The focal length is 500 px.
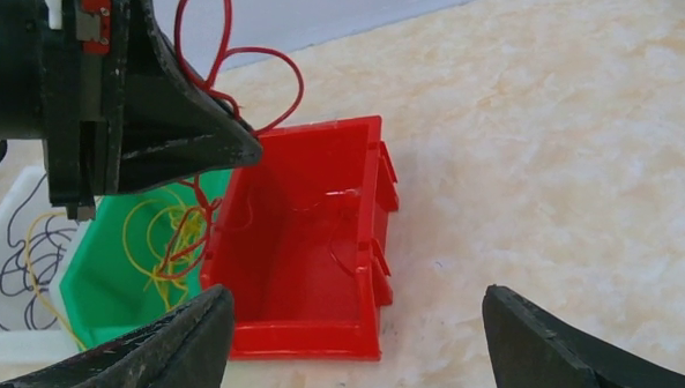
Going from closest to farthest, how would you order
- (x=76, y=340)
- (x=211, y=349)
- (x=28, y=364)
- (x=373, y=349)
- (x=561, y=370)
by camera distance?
(x=561, y=370) → (x=211, y=349) → (x=373, y=349) → (x=76, y=340) → (x=28, y=364)

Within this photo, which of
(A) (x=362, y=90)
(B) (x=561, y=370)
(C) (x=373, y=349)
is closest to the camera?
(B) (x=561, y=370)

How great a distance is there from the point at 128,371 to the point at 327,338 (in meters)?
0.26

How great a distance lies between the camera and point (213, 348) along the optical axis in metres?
0.13

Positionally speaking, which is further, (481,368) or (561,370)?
(481,368)

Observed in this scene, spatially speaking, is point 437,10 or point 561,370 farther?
point 437,10

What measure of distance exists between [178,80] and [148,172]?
0.05 meters

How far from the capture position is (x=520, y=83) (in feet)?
1.58

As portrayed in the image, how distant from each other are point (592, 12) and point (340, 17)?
294mm

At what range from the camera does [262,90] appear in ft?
2.00

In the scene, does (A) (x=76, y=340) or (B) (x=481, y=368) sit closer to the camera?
(B) (x=481, y=368)

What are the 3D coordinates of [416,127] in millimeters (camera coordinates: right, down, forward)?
(73, -64, 489)

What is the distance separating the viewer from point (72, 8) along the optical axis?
16.7 centimetres

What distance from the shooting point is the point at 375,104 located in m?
0.53

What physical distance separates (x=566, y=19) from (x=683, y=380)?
0.53m

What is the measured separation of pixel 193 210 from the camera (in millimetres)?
461

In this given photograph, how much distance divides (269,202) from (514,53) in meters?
0.29

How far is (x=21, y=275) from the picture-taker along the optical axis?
44.4 centimetres

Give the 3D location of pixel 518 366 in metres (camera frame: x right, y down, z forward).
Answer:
(0.041, 0.041, 0.113)

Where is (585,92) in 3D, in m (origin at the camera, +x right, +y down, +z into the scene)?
(0.223, -0.093, 0.450)

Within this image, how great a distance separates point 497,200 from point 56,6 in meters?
0.33

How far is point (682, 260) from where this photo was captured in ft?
1.07

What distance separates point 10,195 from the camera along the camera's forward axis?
1.581 feet
